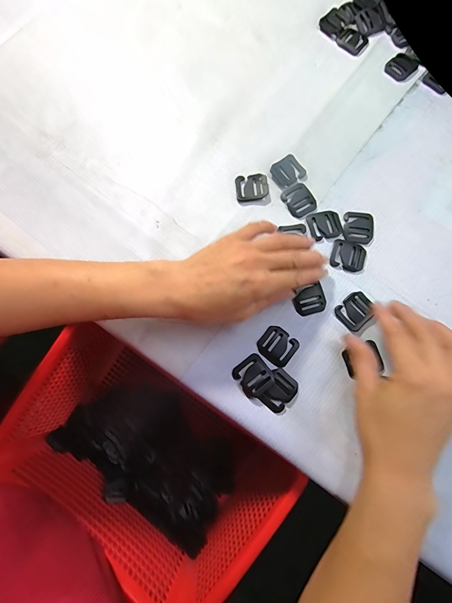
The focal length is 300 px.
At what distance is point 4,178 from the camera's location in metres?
0.332

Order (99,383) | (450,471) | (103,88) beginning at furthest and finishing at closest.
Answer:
(99,383) → (103,88) → (450,471)

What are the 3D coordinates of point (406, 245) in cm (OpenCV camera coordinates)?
(19.2, -6.0, 31.8)

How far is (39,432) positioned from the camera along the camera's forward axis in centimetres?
39.9

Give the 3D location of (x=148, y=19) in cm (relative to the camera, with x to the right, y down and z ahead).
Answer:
(-9.6, -34.8, 37.0)

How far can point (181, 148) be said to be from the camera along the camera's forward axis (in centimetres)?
34.1

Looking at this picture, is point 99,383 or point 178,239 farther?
point 99,383

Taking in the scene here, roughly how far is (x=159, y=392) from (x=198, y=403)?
0.188 feet

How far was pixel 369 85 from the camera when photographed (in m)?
0.364

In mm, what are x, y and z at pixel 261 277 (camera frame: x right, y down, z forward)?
(29, -20, 246)

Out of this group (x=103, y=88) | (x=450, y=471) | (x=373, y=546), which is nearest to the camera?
(x=373, y=546)

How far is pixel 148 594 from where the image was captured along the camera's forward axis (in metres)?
0.324

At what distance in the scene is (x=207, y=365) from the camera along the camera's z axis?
289 mm

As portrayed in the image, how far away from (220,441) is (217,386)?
170 mm

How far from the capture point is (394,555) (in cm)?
20.0

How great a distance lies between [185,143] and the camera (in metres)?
0.342

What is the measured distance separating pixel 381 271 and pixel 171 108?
0.297 metres

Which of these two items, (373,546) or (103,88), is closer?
(373,546)

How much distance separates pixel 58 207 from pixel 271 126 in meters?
0.260

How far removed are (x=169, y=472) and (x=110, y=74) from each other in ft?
1.648

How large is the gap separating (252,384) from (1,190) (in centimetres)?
34.2

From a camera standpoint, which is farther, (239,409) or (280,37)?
(280,37)

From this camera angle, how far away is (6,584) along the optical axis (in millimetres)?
166
